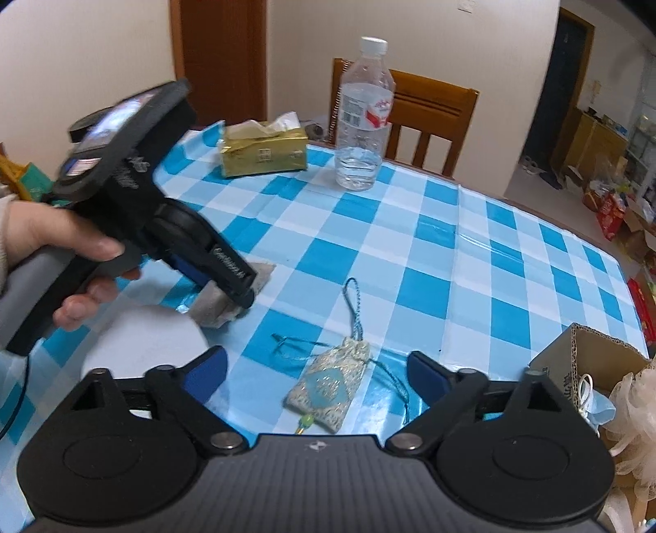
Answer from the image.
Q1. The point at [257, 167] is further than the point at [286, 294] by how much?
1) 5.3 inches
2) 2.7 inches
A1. 1) 5.3 inches

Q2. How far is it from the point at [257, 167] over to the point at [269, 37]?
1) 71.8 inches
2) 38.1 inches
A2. 1) 71.8 inches

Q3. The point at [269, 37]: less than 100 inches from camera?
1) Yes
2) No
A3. 1) Yes

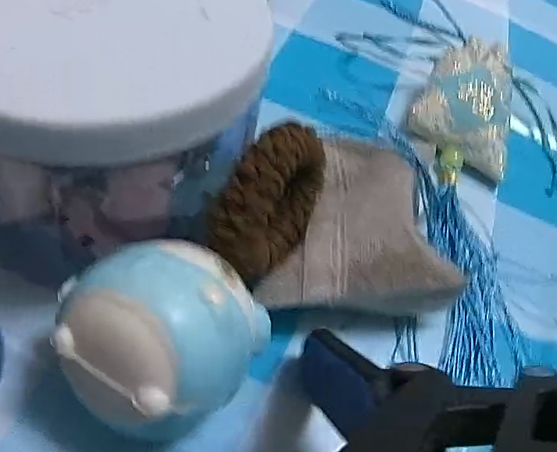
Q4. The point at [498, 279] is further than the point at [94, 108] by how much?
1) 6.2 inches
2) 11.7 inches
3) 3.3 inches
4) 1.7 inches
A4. 3) 3.3 inches

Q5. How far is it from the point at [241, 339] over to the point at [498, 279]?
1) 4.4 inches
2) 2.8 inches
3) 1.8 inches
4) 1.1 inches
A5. 1) 4.4 inches

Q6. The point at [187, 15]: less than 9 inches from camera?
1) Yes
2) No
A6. 1) Yes

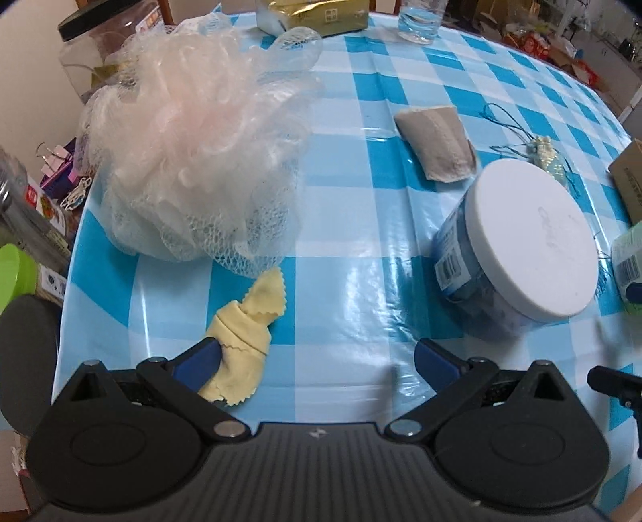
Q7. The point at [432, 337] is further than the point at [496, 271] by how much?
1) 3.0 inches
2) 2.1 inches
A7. 2) 2.1 inches

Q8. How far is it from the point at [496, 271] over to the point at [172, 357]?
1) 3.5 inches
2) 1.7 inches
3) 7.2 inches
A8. 3) 7.2 inches

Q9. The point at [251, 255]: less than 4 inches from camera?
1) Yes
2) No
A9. 2) No

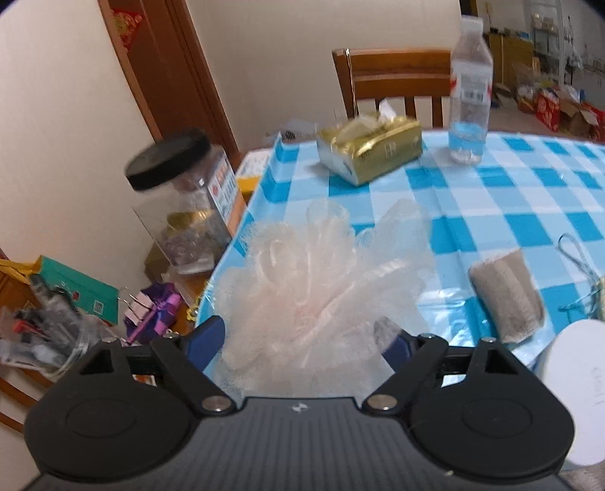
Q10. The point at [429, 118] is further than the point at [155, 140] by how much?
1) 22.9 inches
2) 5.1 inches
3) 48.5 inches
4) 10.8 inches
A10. 1) 22.9 inches

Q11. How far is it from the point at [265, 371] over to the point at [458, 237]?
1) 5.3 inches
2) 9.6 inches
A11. 2) 9.6 inches

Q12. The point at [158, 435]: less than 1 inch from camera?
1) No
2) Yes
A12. 1) No

